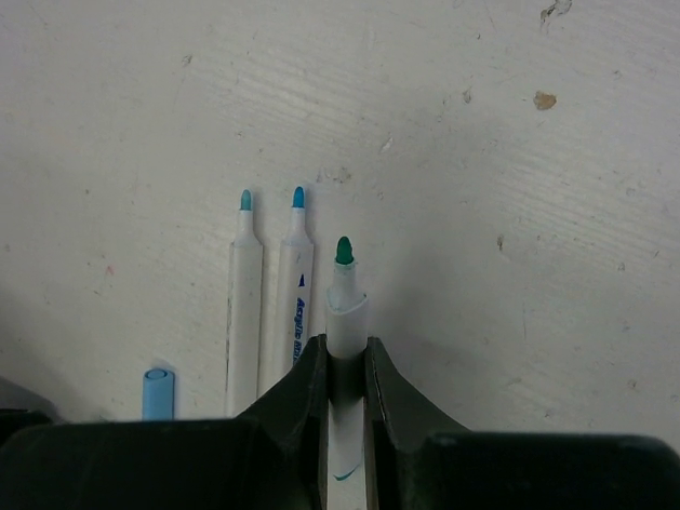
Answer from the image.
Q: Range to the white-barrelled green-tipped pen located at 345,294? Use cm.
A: Approximately 12.2 cm.
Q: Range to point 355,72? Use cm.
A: Approximately 14.8 cm.
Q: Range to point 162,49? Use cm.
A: Approximately 16.4 cm.
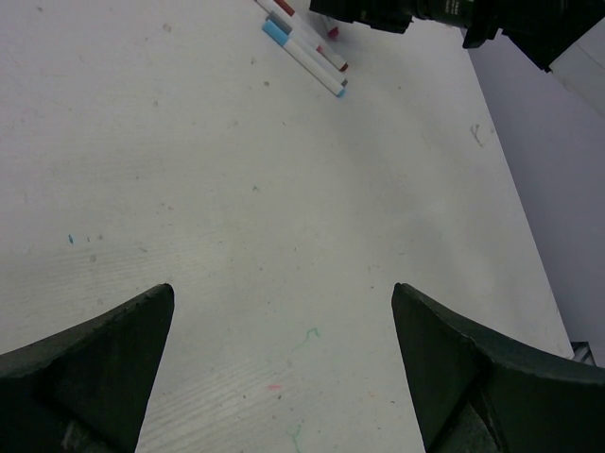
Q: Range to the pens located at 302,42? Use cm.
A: Approximately 43.2 cm.
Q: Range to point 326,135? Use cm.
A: Approximately 42.8 cm.
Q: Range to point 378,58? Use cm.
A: Approximately 53.5 cm.
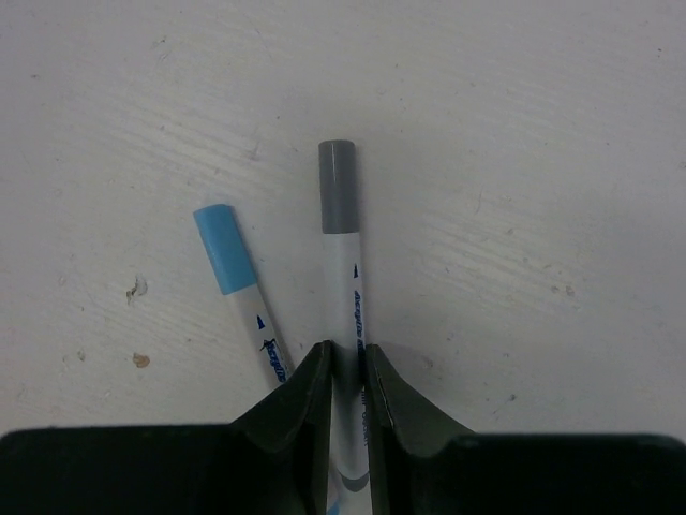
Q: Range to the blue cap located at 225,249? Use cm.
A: Approximately 14.2 cm.
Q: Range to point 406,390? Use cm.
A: Approximately 9.3 cm.
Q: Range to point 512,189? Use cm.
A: Approximately 14.2 cm.
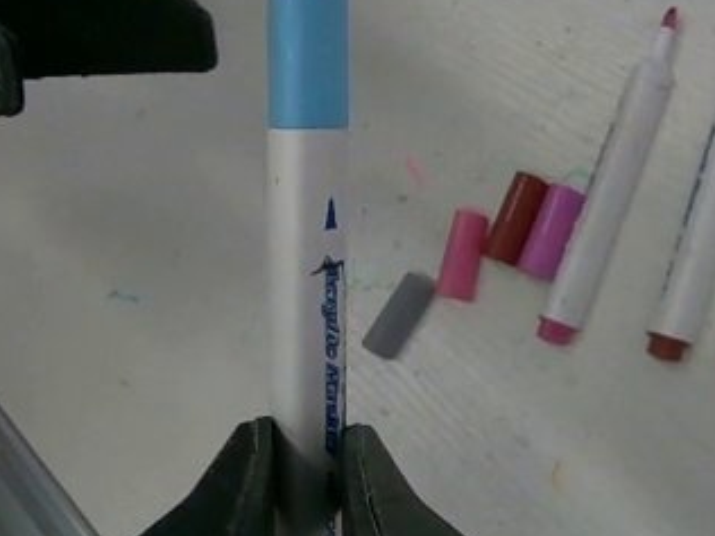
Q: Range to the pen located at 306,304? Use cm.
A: Approximately 13.3 cm.
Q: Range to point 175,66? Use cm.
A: Approximately 19.9 cm.
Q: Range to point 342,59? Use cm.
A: Approximately 13.1 cm.
